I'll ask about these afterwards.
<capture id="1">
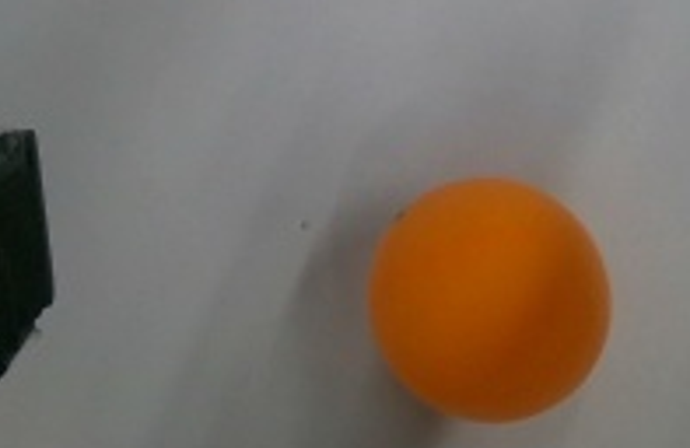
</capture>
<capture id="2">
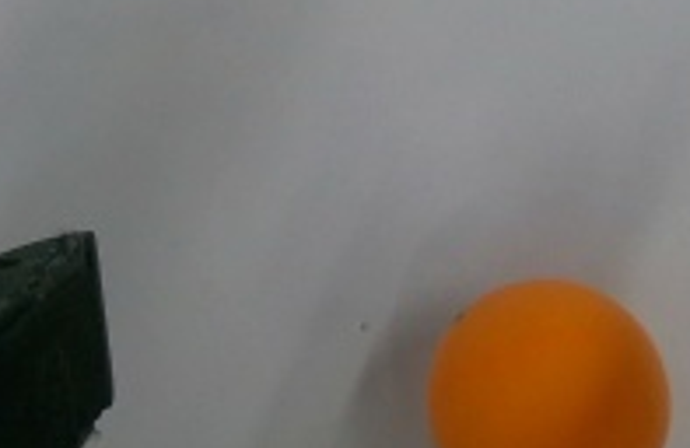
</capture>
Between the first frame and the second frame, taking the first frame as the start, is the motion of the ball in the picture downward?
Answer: Yes.
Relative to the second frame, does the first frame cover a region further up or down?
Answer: Down.
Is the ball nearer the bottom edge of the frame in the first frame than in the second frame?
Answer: No.
